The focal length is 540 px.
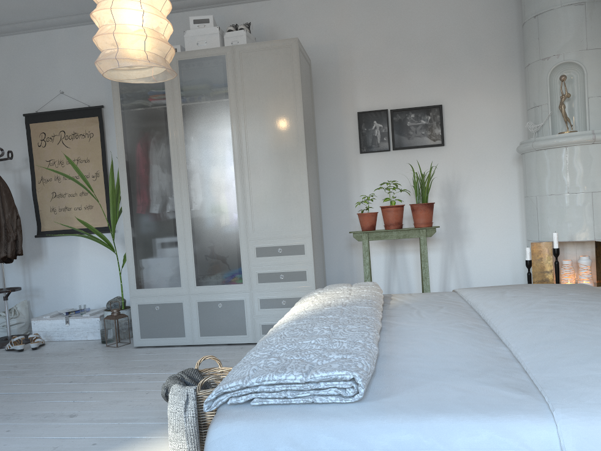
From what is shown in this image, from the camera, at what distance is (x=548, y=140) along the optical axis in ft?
11.9

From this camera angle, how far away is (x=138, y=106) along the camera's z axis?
23.4 ft

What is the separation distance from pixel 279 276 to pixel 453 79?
6.98 feet

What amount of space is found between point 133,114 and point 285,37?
131 inches

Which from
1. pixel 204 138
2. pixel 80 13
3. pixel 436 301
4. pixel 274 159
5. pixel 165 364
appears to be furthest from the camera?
pixel 204 138

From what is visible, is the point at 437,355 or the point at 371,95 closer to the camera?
the point at 437,355

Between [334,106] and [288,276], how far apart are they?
1.55 metres

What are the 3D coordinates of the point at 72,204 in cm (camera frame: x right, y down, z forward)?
(-208, -19, 497)

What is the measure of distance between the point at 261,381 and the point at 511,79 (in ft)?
12.7

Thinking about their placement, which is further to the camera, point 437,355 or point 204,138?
point 204,138

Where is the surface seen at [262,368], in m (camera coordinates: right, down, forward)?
(-0.09, 0.34, 1.29)

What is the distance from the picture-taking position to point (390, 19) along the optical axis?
4463mm

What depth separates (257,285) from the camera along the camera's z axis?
3.97 metres

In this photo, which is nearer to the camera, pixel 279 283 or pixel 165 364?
pixel 165 364

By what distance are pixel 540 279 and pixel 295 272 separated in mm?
1701

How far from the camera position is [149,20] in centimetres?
225

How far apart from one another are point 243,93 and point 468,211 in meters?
2.02

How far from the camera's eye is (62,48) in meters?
4.96

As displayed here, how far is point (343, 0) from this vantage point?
4523 millimetres

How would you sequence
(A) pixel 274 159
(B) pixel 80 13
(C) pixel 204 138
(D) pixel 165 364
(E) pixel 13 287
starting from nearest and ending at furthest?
(D) pixel 165 364 < (A) pixel 274 159 < (B) pixel 80 13 < (E) pixel 13 287 < (C) pixel 204 138

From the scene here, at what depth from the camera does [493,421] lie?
41.8 inches

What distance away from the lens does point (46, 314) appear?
4.82 meters

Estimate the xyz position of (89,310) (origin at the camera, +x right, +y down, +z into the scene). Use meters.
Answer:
(-1.88, 0.76, 4.85)
